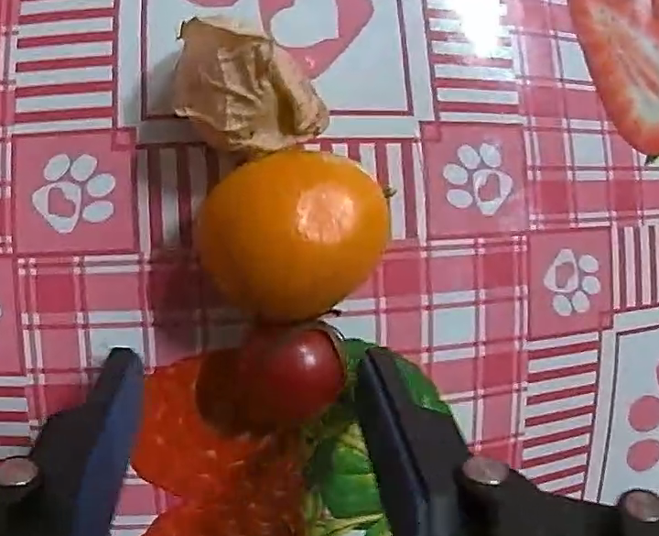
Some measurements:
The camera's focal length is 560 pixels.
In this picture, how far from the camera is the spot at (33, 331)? 11.5 cm
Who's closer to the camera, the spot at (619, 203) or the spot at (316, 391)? The spot at (316, 391)
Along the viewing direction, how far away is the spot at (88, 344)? 11.9 cm
